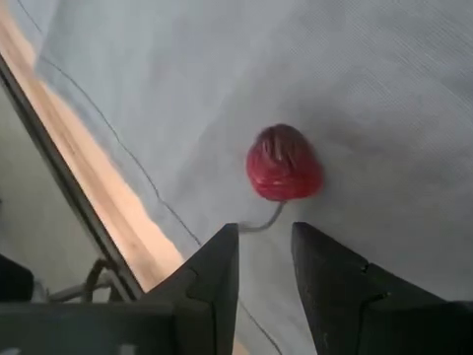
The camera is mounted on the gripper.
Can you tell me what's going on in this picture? A black gripper is positioned near a small, shiny red object with a thin stem, which is lying on a grey cloth spread over a wooden surface.
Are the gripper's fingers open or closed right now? Open, with a small gap
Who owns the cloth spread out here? Can't tell from the photo
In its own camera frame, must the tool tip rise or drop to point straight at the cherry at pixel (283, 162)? up
